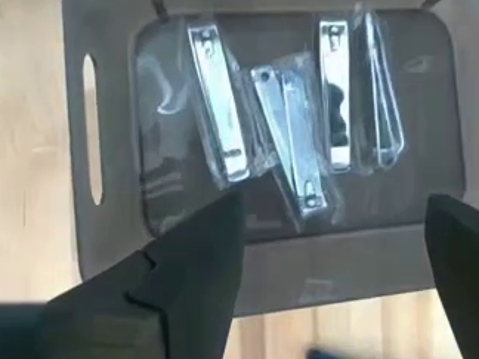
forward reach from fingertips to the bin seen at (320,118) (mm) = 145
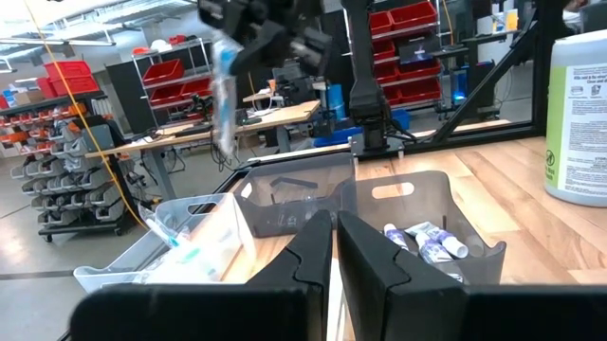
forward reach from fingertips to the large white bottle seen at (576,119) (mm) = 285
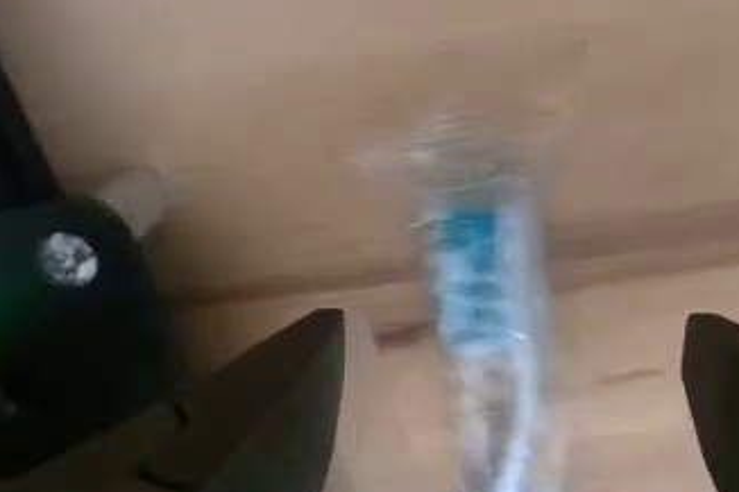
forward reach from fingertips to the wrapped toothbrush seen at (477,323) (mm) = 38
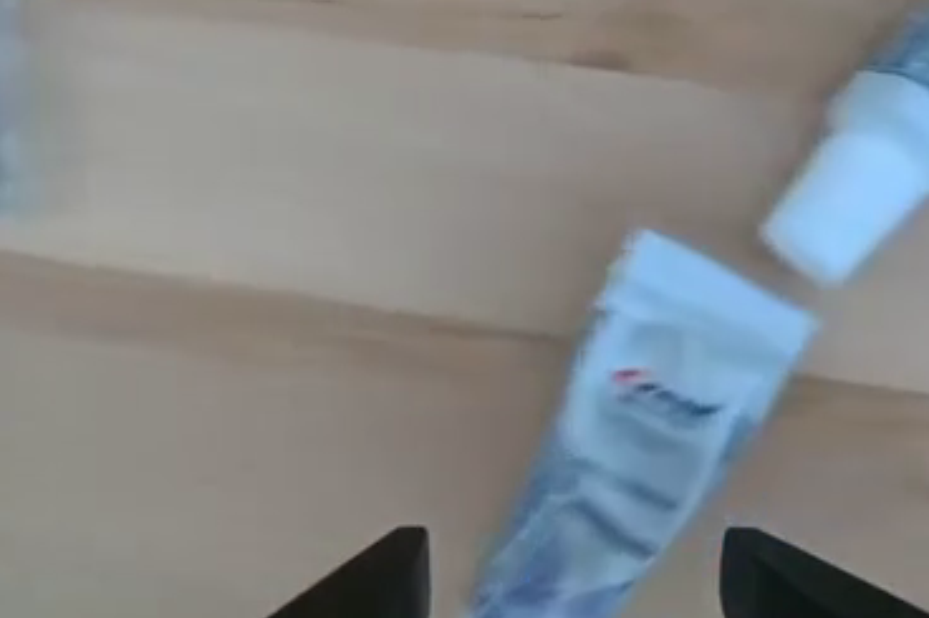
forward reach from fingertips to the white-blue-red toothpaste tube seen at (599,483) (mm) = 28
